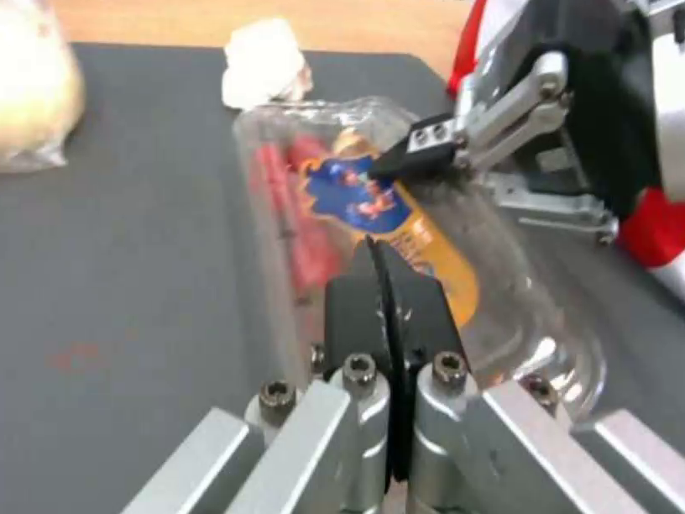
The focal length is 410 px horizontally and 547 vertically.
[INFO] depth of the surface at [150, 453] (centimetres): 14.3
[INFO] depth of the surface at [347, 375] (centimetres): 9.4
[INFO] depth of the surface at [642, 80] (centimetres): 13.0
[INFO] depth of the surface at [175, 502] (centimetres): 6.6
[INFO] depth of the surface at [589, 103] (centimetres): 13.7
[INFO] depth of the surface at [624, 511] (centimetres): 6.1
